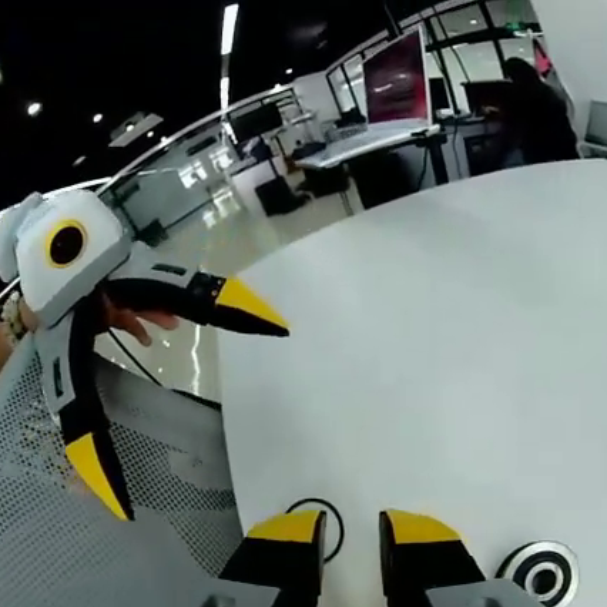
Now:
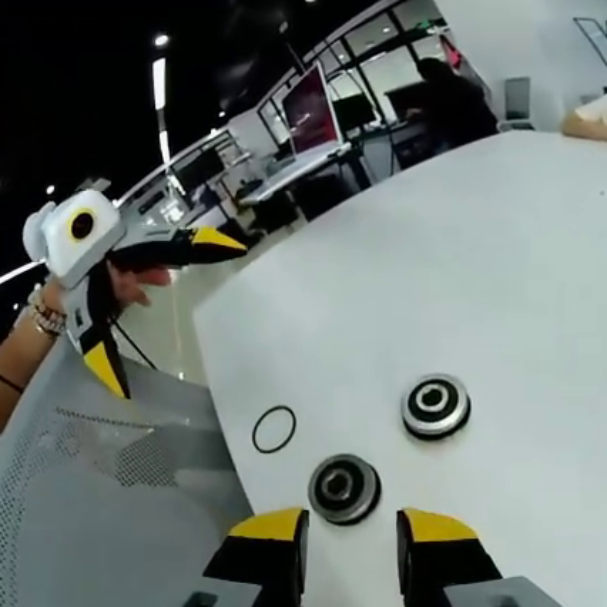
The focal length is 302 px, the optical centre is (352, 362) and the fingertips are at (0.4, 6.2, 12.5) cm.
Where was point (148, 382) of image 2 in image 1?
[144, 404]
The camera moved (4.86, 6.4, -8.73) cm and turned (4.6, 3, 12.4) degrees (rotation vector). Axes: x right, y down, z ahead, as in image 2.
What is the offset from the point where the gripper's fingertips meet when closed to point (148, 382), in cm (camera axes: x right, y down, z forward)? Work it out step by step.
Same point in image 1: (144, 404)
Lens distortion: too large to triangulate
Depth by eye ~ 27.1 cm
Right of the camera ~ -21.9 cm
Down from the camera ~ 2.1 cm
Offset = (right, down, depth) - fingertips = (-21.9, 2.1, 27.1) - (0.4, 6.2, 12.5) = (-22.3, -4.1, 14.6) cm
Is that point where the fingertips would close? no
